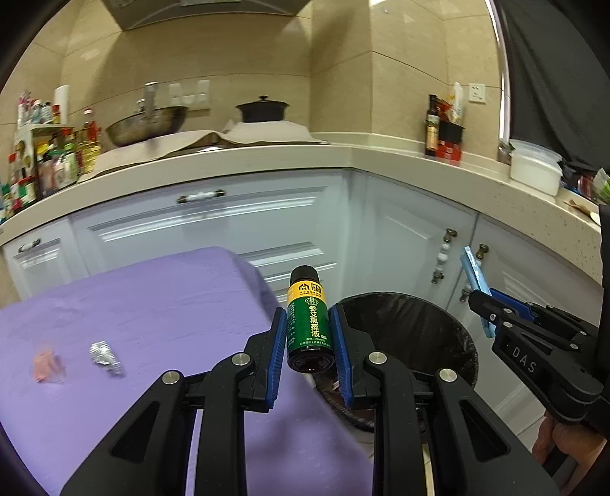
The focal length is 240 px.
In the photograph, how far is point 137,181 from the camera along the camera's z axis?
1.327 ft

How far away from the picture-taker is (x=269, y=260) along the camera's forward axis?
672 millimetres

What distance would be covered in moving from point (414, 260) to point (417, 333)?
0.171 metres

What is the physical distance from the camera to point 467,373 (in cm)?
25.9

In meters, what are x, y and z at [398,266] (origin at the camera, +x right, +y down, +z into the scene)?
(0.222, 0.025, 0.550)

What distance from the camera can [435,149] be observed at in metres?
0.676

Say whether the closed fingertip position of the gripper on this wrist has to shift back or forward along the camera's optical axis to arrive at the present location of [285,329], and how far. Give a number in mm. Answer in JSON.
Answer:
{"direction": "back", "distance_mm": 18}

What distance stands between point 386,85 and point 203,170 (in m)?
0.651

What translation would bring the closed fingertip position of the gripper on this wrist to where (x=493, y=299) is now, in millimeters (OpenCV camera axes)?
(142, -2, 5)

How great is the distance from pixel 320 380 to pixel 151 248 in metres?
0.506

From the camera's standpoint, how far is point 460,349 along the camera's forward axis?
0.307m

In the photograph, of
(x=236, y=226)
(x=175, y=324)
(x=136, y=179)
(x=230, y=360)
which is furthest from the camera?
(x=236, y=226)

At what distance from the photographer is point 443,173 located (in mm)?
344

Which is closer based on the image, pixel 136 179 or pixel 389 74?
pixel 136 179

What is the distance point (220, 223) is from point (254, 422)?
49.2cm

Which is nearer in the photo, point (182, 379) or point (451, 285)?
point (182, 379)

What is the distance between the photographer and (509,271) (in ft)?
0.923

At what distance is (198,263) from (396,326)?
14.99 inches

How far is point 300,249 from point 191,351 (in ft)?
1.686

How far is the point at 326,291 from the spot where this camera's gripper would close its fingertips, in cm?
69.6

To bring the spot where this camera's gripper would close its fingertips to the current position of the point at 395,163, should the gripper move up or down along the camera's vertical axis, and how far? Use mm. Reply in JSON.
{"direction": "up", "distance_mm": 235}

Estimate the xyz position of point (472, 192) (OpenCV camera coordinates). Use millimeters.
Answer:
(265, -104, 301)

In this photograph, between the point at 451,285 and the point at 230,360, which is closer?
the point at 230,360

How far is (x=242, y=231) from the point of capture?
1.941 feet

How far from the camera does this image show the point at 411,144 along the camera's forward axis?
2.431ft

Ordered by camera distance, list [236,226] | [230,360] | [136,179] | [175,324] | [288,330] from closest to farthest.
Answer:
[230,360]
[288,330]
[175,324]
[136,179]
[236,226]

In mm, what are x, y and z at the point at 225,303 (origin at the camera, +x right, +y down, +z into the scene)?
(-107, 60, 284)
